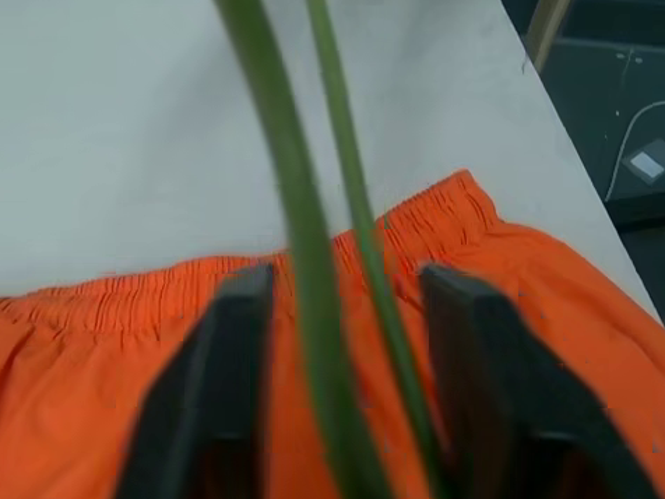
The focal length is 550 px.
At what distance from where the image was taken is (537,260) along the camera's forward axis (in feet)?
0.712

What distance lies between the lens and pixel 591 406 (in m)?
0.075

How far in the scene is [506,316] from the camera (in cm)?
8.3

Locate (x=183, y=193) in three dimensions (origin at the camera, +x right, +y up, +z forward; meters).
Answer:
(-0.075, 0.028, 0.276)

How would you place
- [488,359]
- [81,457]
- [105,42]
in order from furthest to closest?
[105,42] → [81,457] → [488,359]

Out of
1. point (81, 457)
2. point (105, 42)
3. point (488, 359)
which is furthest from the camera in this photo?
point (105, 42)

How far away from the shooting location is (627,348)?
19.6cm

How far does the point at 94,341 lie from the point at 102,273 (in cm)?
5.8

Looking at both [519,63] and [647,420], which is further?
[519,63]

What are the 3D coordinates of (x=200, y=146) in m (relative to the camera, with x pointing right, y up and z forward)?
(-0.071, 0.055, 0.292)

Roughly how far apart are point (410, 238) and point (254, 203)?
3.40 inches

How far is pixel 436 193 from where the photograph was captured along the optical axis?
0.756 feet

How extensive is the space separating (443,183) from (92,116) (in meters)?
0.203

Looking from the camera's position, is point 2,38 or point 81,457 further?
point 2,38

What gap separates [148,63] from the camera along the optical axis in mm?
329

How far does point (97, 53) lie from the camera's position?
0.336 meters

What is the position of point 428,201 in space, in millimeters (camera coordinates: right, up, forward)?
(38, 19, 228)

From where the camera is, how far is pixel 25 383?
0.190m

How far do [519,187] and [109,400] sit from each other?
19.9cm

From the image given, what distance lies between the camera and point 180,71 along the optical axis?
323 mm

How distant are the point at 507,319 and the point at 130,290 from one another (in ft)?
0.570

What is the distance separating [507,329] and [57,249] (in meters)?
0.242

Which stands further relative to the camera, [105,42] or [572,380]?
[105,42]
